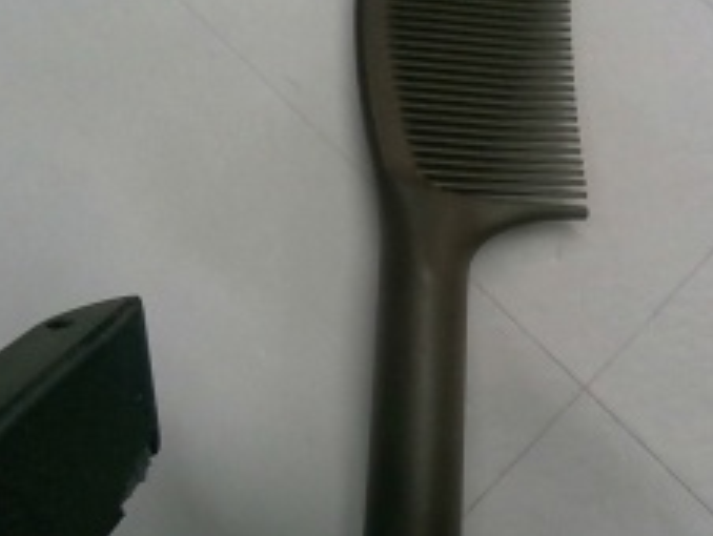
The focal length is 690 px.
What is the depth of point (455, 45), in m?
0.159
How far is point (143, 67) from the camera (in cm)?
16.3
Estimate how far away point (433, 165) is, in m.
0.149
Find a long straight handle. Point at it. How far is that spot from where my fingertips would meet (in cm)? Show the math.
Where the fingertips would meet: pixel (482, 326), depth ≈ 11.2 cm
Long straight handle: pixel (411, 515), depth ≈ 13.2 cm
Ahead = object depth - fingertip depth = 13.2 - 11.2 = 2.0 cm
Right of the fingertips ≈ -1.2 cm
Down from the fingertips ≈ 3.8 cm
Straight-line distance = sqrt(ahead^2 + right^2 + down^2) = sqrt(2.0^2 + (-1.2)^2 + 3.8^2) = 4.5 cm
